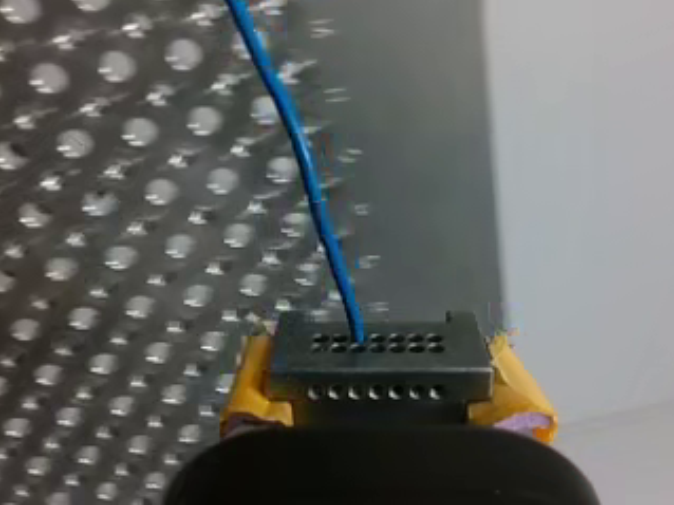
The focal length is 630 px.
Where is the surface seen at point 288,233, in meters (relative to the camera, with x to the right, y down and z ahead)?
(-0.017, -0.007, 0.223)

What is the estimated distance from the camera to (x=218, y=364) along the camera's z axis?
0.798ft

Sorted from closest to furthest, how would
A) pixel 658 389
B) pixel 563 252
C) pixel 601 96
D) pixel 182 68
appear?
pixel 182 68
pixel 601 96
pixel 563 252
pixel 658 389

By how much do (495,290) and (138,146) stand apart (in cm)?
13.8

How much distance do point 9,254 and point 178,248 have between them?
5.4cm

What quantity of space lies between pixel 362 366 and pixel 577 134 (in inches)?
6.02

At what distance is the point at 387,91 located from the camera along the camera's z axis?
0.206 meters

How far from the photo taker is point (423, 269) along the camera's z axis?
0.771ft

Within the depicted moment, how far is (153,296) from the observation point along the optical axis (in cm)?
22.8

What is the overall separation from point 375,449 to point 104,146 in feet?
0.514

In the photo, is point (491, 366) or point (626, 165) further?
point (626, 165)

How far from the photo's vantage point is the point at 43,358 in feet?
0.768

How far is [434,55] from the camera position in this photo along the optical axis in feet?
0.664

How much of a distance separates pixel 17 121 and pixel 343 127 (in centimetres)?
9.9

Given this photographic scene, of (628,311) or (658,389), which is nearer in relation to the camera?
(628,311)

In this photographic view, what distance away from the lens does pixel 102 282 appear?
0.735ft

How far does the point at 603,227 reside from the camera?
244 mm

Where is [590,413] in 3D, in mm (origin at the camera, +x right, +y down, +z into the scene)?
(116, 74, 286)

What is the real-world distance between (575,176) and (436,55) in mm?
73

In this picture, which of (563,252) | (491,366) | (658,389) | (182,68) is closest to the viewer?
(491,366)

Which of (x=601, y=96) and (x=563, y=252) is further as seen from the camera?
(x=563, y=252)

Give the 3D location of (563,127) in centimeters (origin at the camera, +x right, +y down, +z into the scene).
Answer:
(8.0, -4.4, 22.4)

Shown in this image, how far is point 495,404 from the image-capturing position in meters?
0.112
